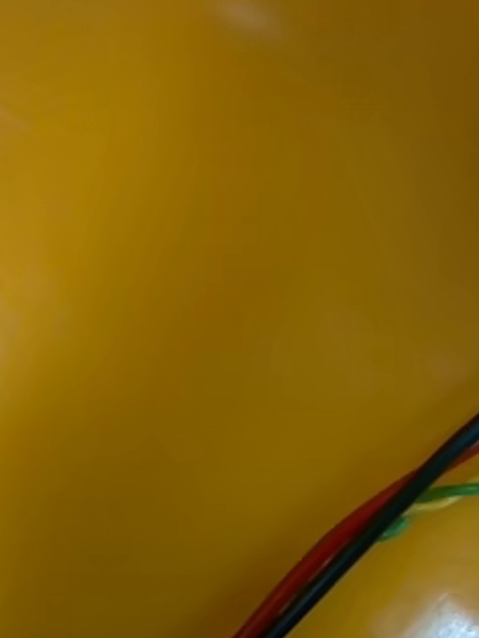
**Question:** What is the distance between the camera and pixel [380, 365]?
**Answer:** 3.2 inches

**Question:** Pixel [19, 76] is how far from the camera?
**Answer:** 2.8 inches

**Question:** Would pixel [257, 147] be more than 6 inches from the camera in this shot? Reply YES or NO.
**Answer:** NO

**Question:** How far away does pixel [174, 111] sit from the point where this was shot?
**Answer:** 2.9 inches

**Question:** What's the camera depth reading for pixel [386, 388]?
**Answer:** 3.2 inches

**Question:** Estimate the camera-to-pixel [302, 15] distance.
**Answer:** 2.8 inches

